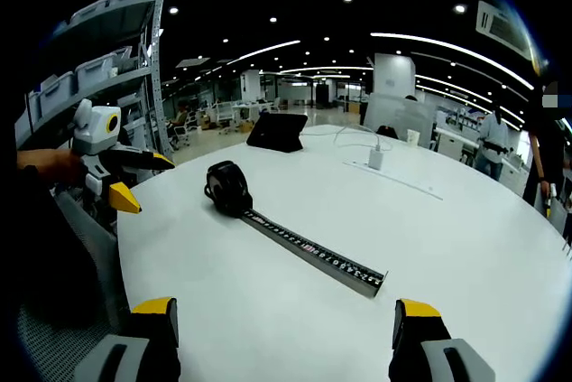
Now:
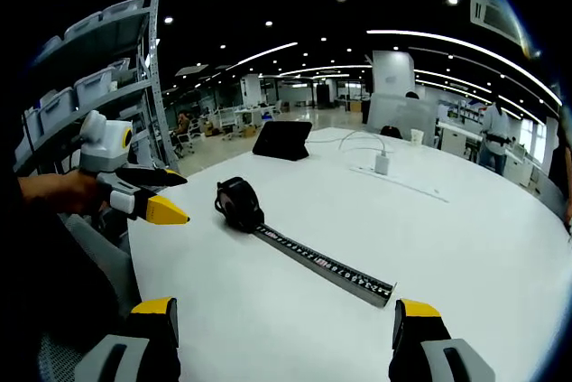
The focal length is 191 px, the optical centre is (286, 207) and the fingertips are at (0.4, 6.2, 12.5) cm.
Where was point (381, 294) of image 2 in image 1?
[372, 283]
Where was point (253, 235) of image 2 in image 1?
[239, 219]
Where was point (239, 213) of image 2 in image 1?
[226, 196]
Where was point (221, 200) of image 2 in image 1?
[210, 185]
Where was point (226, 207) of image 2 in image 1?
[214, 191]
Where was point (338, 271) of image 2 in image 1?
[326, 258]
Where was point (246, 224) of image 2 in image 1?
[232, 206]
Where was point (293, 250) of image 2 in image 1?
[280, 236]
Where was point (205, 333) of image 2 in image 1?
[191, 321]
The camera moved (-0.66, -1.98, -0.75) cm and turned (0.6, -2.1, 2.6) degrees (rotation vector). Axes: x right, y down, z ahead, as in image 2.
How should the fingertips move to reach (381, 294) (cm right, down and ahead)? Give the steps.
Match in image 1: (372, 283)
Lens distortion: too large to triangulate
Depth by eye ≈ 18.5 cm
Right of the camera ≈ 11.0 cm
Down from the camera ≈ 10.0 cm
Offset = (right, down, depth) - fingertips = (11.0, 10.0, 18.5) - (0.4, 6.2, 12.5) = (10.6, 3.8, 6.0) cm
Between the fingers? no
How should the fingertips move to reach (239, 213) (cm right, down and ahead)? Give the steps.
Match in image 1: (226, 196)
Lens distortion: too large to triangulate
Depth by eye ≈ 31.1 cm
Right of the camera = (x - centre x) · depth / focal length = (239 - 286) · 31.1 / 191 = -7.7 cm
Down from the camera = (y - centre y) · depth / focal length = (213 - 207) · 31.1 / 191 = 1.0 cm
Offset = (right, down, depth) - fingertips = (-7.7, 1.0, 31.1) - (0.4, 6.2, 12.5) = (-8.1, -5.2, 18.6) cm
Between the fingers? no
